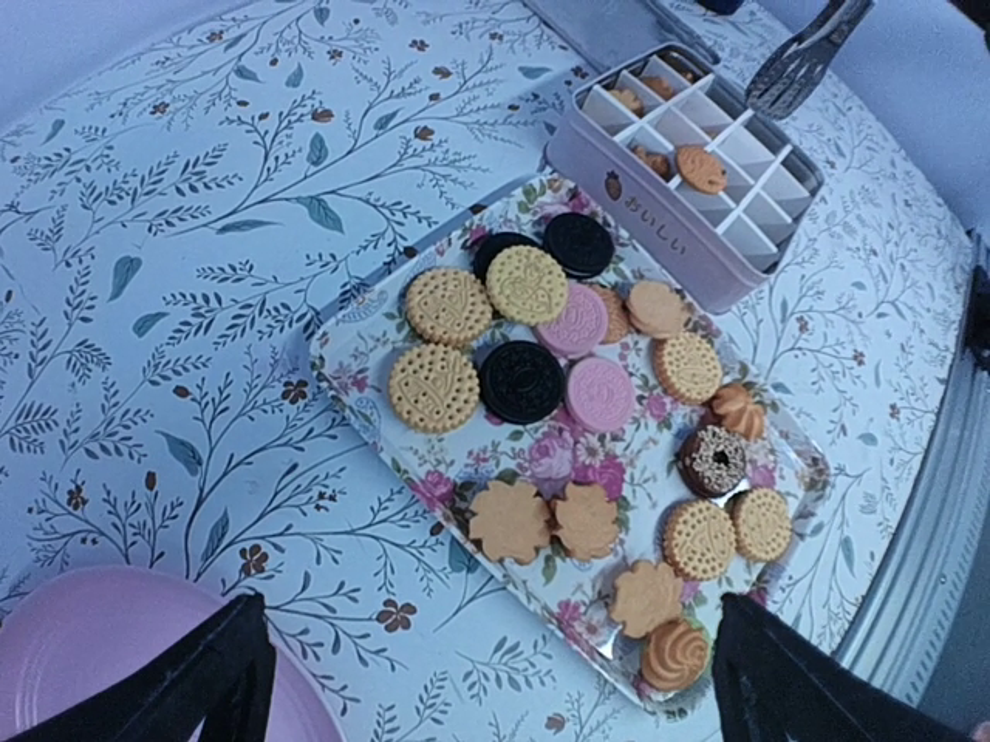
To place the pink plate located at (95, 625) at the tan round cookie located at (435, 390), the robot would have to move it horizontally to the right in the image.
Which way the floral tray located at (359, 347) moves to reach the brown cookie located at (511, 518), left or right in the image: right.
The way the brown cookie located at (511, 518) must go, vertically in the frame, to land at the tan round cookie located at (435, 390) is up.
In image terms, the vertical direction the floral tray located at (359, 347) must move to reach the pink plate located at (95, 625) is down.
